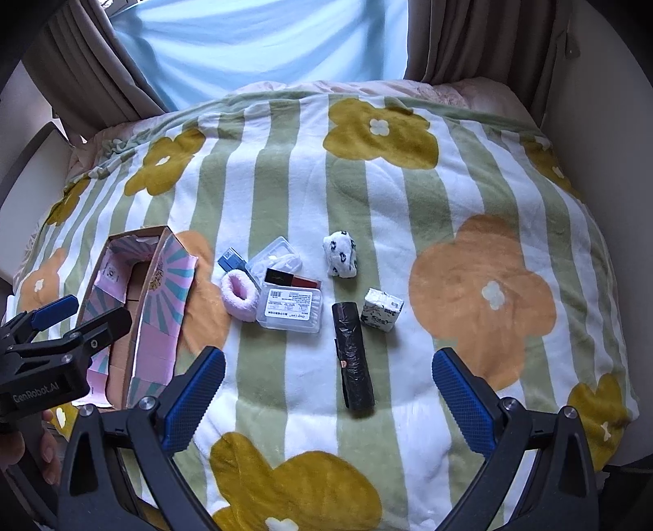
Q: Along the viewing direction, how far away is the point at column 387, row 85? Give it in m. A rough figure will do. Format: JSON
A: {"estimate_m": 0.55}
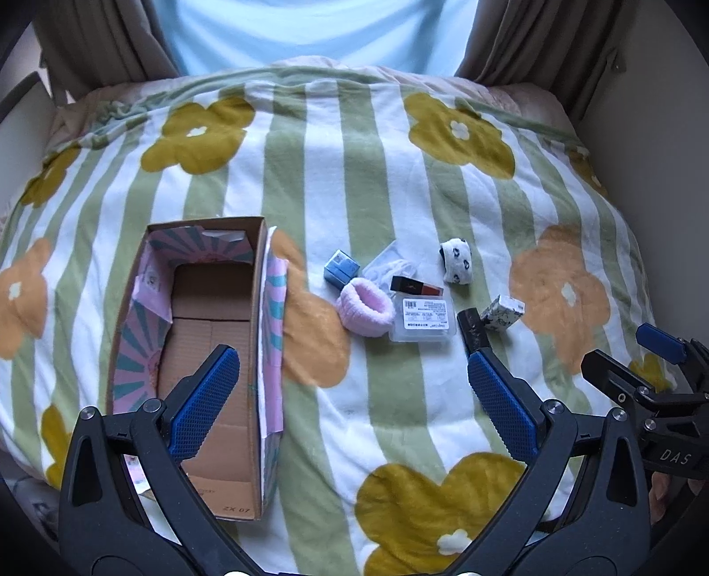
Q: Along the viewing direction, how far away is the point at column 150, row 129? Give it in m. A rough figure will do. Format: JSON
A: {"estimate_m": 0.46}
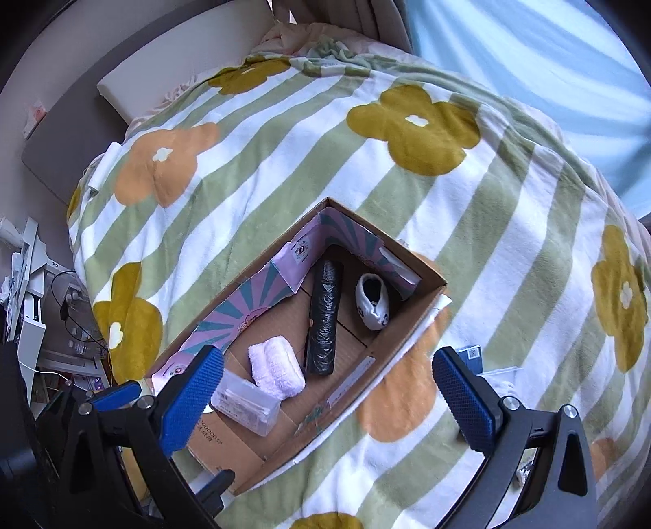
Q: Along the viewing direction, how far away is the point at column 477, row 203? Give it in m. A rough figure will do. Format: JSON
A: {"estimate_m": 0.32}
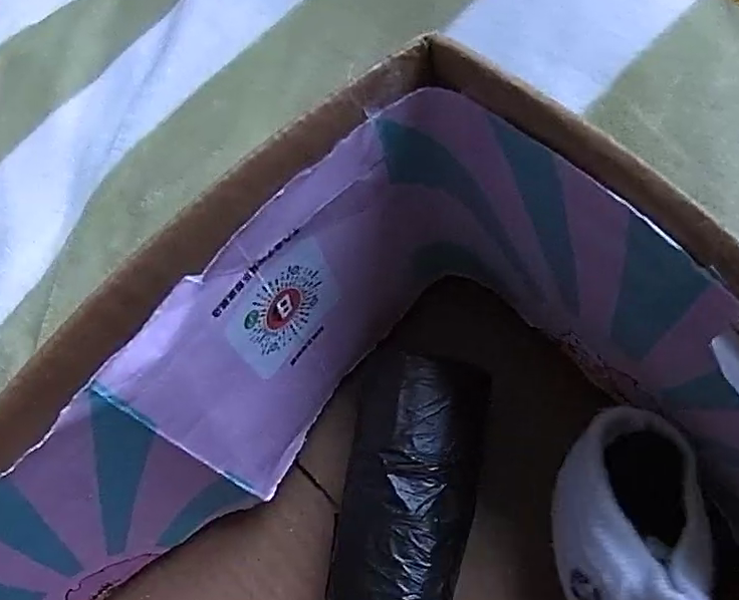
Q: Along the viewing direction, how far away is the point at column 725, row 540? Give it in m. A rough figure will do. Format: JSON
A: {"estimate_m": 0.14}
